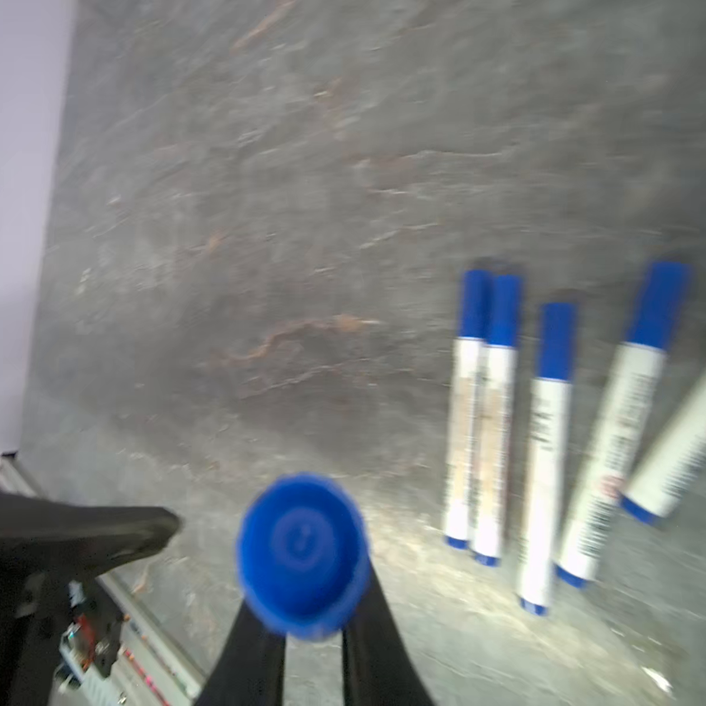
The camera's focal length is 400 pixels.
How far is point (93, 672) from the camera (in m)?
0.436
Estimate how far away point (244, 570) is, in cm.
6.3
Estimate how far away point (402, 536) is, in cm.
23.7
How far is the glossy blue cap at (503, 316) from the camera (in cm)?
19.4
